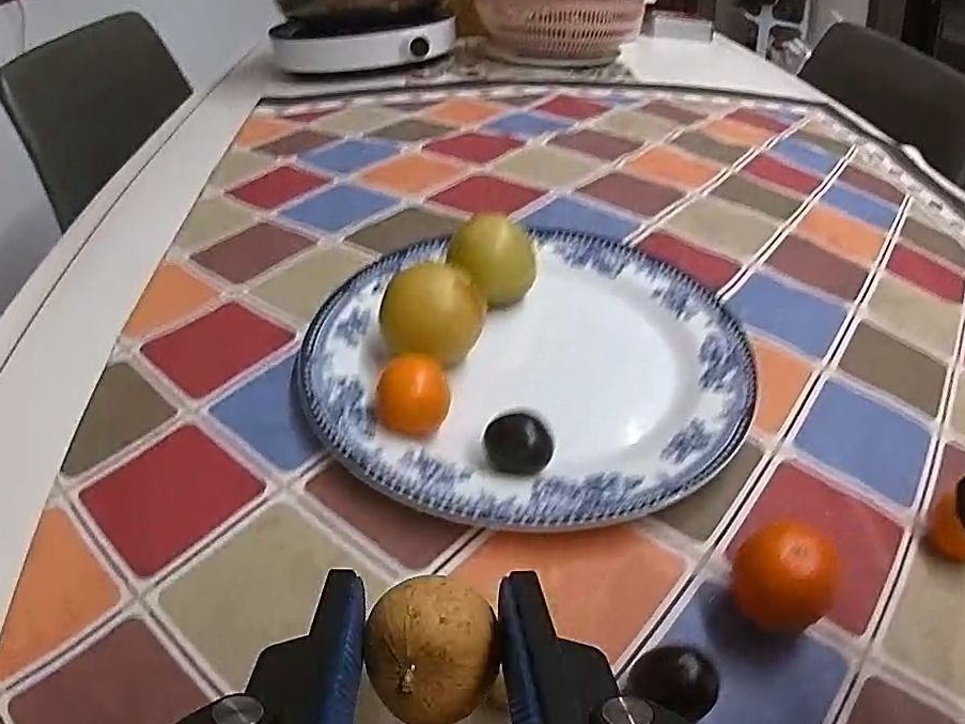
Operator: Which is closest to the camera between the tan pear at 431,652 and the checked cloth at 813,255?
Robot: the tan pear
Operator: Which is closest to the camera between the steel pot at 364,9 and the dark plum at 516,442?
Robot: the dark plum
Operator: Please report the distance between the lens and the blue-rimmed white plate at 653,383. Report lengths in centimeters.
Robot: approximately 29.5 cm
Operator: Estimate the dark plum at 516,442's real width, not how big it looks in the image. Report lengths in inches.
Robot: approximately 1.1 in
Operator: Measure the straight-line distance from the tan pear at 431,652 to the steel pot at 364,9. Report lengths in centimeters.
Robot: approximately 79.0 cm
